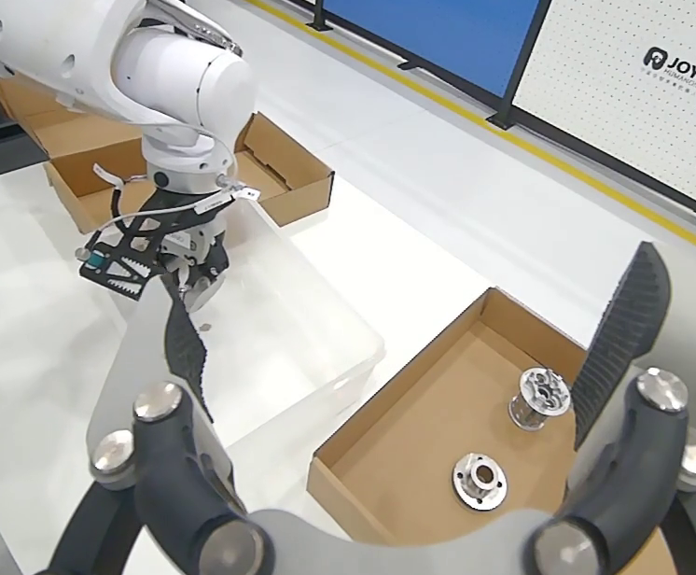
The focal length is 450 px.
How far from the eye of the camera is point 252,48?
2.403 metres

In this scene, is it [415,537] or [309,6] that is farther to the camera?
[309,6]

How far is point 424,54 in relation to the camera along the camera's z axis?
225.1cm

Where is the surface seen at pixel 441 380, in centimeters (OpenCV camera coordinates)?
(10.6, 11.5, 53.8)

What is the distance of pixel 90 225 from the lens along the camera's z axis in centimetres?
58.8

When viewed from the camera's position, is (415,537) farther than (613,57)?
No

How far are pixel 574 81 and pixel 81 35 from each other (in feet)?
6.445

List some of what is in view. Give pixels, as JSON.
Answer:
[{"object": "clear bin", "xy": [284, 343]}]

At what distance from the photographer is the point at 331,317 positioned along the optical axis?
1.746 feet

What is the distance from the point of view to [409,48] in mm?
2297

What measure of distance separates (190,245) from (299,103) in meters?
1.770

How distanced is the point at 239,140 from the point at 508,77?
1690 mm

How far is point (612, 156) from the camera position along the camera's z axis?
5.909ft

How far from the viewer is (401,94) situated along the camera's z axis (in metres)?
2.246

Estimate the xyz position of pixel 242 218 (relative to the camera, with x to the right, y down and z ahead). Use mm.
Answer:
(-133, -78, 587)

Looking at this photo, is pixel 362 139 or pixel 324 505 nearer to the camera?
pixel 324 505

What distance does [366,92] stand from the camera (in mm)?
2221

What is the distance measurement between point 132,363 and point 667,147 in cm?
210.5
